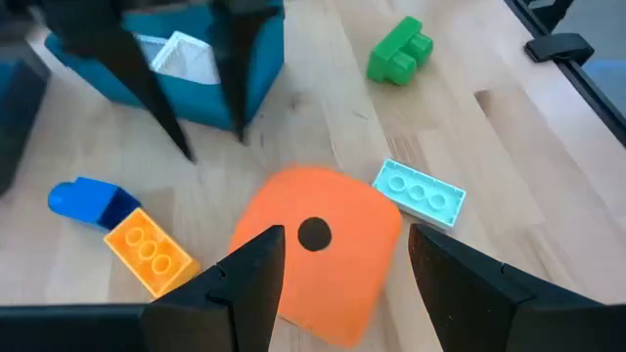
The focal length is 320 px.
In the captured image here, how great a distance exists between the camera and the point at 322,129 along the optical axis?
0.286 meters

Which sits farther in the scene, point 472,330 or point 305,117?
point 305,117

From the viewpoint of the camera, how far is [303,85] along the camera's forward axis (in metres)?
0.314

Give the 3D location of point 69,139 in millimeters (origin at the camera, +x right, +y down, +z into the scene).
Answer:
(-237, -38, 302)

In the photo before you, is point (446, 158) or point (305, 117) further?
point (305, 117)

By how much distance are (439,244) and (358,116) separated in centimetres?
21.8

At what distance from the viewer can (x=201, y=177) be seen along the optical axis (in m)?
0.271

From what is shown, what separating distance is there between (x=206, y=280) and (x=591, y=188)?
0.292m

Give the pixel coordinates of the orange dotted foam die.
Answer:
(318,249)

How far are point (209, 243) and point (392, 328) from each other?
0.144 m

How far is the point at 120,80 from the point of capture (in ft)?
0.477

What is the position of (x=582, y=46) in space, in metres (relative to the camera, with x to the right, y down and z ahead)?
(0.259, -0.129, 0.304)

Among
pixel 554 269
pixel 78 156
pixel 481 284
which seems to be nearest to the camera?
pixel 481 284

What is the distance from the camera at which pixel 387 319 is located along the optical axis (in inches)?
8.18

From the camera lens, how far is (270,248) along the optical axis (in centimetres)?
8.5

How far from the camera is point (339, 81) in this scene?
0.313 m

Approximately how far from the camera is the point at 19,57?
30.9 cm

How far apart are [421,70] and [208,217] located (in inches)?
9.52
